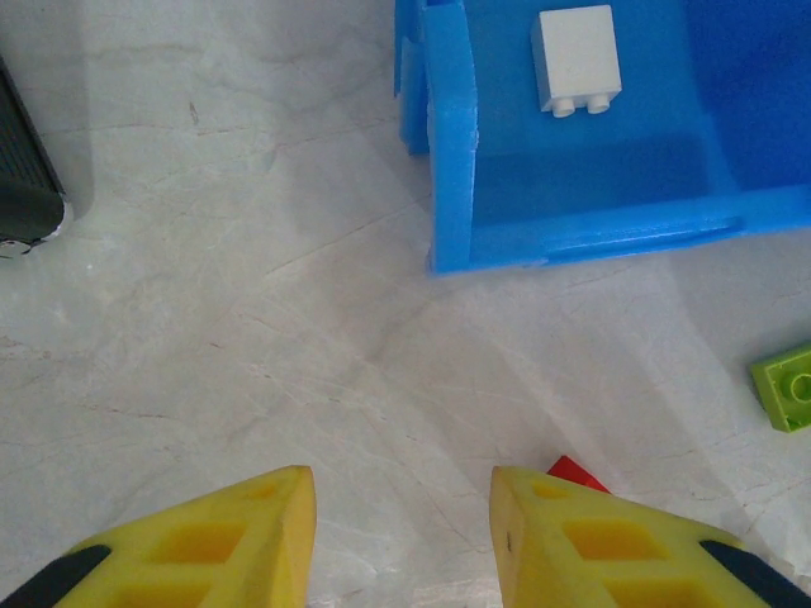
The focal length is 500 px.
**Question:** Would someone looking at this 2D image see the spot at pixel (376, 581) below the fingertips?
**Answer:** Yes.

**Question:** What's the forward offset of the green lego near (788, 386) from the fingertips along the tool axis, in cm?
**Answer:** Approximately 11.3 centimeters.

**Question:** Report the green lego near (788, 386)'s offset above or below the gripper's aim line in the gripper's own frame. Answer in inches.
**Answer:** You'd move 2.2 inches down.

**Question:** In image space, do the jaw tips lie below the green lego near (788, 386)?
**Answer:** Yes.

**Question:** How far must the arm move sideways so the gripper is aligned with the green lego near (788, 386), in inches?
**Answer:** It's 6.8 inches to the right.

